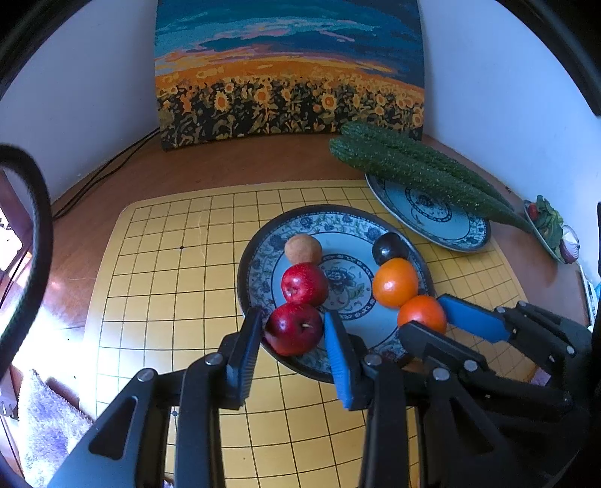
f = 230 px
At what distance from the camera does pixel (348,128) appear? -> Pixel (348,128) sits about 24.8 cm away.
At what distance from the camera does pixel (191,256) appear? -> Pixel (191,256) sits about 18.0 cm away.
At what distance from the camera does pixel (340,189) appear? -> Pixel (340,189) sits about 24.4 cm away.
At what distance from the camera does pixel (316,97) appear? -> Pixel (316,97) sits about 30.6 cm away.
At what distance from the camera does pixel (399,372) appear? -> Pixel (399,372) sits about 6.8 cm away.
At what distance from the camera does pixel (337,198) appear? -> Pixel (337,198) sits about 23.4 cm away.
